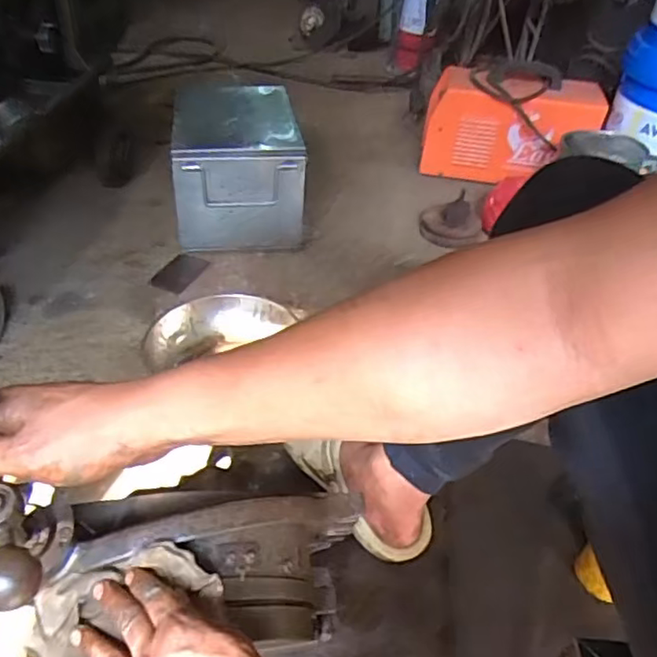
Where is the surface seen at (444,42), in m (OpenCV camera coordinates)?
(0.339, -0.839, 1.754)

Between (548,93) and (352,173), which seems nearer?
(548,93)

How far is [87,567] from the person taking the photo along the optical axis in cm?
41.0

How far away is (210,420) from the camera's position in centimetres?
31.8

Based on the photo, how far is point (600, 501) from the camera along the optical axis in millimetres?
338

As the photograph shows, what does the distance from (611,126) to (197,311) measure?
1.018 m

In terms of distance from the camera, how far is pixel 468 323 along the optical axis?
271 millimetres

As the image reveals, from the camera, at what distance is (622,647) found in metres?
0.441

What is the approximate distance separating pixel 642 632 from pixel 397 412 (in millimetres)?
169

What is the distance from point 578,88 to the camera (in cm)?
149.0

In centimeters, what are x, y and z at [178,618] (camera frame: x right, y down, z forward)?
(-9.1, 17.4, 36.1)

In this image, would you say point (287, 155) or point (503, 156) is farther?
point (503, 156)

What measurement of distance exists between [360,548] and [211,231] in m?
0.743

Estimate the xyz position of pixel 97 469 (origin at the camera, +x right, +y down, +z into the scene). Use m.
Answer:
(-0.126, 0.077, 0.322)

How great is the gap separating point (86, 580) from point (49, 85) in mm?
1275

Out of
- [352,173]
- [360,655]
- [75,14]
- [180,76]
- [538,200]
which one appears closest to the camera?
[538,200]

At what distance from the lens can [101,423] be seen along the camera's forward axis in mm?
319

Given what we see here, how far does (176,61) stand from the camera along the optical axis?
2.656 meters

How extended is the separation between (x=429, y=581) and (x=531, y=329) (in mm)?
539

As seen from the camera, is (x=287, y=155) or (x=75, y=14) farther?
(x=75, y=14)

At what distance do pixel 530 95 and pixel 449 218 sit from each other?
1.341 feet

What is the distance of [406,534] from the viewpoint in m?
0.689

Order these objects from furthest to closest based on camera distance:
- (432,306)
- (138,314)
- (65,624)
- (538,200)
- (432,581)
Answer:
(138,314) > (432,581) > (538,200) > (65,624) > (432,306)
